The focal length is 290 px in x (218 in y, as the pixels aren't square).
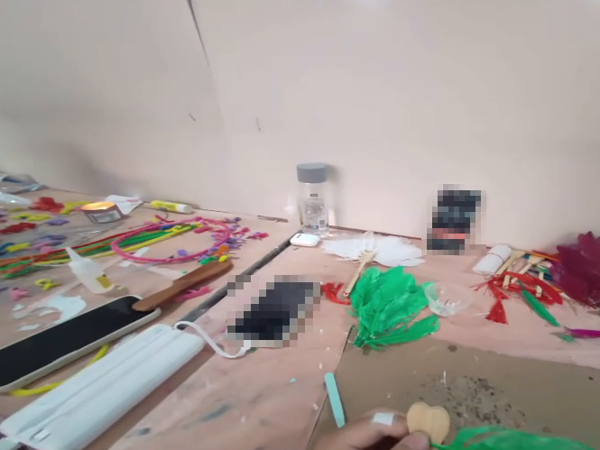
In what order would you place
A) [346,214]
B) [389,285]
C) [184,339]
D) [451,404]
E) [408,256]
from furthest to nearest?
[346,214], [408,256], [389,285], [184,339], [451,404]

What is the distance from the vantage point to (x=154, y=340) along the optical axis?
35.4 cm

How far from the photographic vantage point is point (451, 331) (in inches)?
13.40

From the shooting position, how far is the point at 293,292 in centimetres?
46.9

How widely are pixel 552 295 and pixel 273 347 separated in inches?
17.53

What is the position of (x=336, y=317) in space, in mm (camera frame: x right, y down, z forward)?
(51, 175, 395)

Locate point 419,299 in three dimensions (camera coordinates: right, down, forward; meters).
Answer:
(0.182, 0.151, 0.404)

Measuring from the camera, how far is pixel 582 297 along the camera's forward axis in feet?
1.193

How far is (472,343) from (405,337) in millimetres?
90

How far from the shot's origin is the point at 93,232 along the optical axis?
30.49 inches

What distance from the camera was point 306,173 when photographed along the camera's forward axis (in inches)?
22.99

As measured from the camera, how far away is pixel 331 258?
561 mm

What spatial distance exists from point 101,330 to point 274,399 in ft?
1.384

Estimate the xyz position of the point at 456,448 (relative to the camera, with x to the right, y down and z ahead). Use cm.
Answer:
(9.6, 19.0, 14.3)

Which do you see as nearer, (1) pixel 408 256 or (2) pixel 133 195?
(1) pixel 408 256

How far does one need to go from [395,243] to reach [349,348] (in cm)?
33.1

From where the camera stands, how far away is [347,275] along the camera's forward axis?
49.9 centimetres

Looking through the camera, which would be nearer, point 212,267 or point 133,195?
point 212,267

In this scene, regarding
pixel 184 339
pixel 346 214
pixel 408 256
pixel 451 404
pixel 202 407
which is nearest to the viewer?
pixel 451 404

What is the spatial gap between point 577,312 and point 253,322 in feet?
1.629

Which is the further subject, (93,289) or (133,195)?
(133,195)

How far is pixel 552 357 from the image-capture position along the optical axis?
0.273 meters

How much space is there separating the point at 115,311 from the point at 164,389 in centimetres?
31.3
